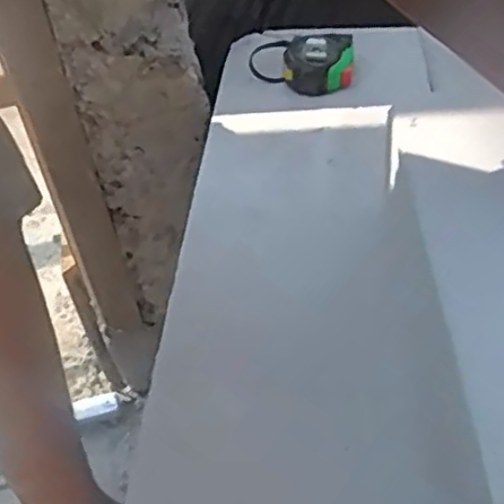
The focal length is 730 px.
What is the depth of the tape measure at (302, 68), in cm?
68.5
